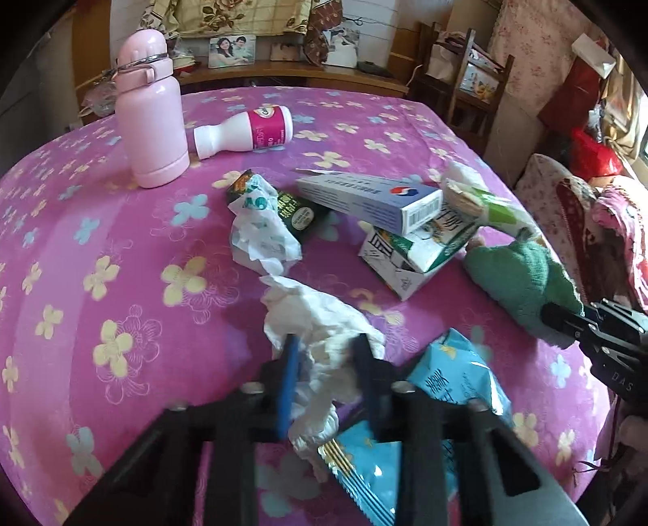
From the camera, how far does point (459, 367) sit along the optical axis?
11.6 centimetres

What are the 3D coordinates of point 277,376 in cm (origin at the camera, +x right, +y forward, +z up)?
(-1.7, 8.7, -3.7)

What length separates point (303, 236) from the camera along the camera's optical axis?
7.22 inches

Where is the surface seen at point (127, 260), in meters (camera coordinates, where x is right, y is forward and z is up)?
(-0.155, 0.152, 0.014)

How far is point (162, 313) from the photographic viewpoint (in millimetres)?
136

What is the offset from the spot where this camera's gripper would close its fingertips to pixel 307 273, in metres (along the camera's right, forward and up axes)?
(-0.011, 0.039, 0.038)

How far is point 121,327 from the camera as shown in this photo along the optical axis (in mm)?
124

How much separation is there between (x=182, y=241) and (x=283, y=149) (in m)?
0.169

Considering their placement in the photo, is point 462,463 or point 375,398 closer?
point 462,463

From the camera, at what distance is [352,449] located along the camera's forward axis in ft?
0.312

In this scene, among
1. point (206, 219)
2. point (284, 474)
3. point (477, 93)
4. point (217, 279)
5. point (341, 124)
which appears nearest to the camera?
point (284, 474)

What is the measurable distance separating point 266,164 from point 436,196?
18.0cm

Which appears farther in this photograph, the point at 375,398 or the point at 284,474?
the point at 284,474

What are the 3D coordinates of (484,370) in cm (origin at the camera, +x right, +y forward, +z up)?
(9.3, 11.5, -5.3)

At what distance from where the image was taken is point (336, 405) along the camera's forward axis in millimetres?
122

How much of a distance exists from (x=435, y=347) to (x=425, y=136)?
41.5cm

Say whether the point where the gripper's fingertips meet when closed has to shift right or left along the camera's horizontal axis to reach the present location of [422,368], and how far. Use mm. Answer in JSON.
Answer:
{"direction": "right", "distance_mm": 53}

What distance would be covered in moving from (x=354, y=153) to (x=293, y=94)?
0.295 m

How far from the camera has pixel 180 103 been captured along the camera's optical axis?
0.168 metres

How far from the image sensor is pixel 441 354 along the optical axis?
0.121 metres

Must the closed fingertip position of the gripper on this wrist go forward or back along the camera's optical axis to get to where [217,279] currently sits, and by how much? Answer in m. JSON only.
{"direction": "forward", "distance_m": 0.026}

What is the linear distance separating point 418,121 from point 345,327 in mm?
529

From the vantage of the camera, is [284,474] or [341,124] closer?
[284,474]

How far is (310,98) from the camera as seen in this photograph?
0.421 m

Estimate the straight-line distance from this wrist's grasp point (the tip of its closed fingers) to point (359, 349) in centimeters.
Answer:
3.0

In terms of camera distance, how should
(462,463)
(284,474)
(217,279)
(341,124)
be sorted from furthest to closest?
(341,124) > (217,279) > (284,474) > (462,463)

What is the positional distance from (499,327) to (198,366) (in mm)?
222
